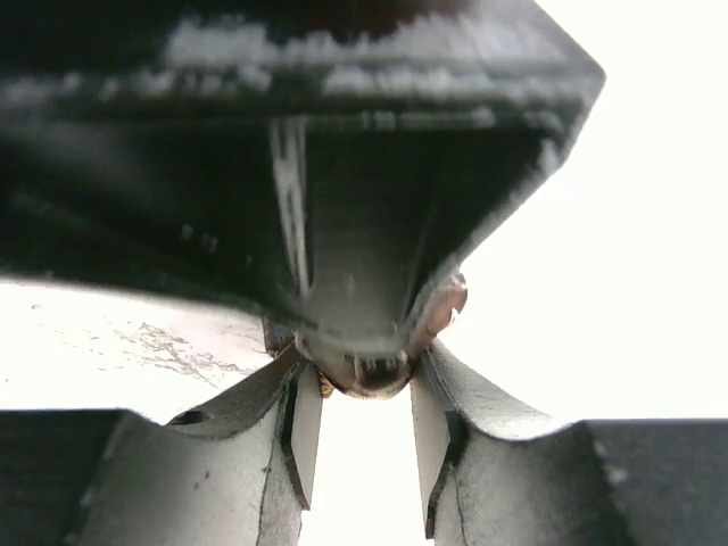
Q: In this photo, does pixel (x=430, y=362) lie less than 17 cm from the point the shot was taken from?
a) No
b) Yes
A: b)
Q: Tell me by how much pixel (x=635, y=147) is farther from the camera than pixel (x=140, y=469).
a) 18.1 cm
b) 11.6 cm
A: b)
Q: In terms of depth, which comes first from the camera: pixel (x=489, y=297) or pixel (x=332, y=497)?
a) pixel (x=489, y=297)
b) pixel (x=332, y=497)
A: a)
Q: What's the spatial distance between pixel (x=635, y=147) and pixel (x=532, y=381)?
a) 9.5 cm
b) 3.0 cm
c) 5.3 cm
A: a)
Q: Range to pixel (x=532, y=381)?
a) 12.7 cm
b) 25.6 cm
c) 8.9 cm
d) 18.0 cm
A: d)
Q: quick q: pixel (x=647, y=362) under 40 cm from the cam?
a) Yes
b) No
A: a)
